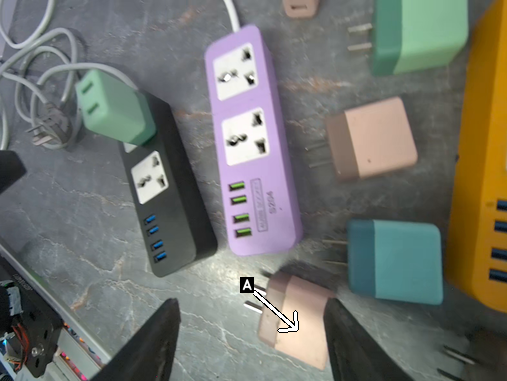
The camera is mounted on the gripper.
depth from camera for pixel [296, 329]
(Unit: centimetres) roughly 13.9 centimeters
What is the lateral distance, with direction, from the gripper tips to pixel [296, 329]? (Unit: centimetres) 3.1 centimeters right
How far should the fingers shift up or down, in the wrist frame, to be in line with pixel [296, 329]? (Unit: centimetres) 5.0 centimeters down
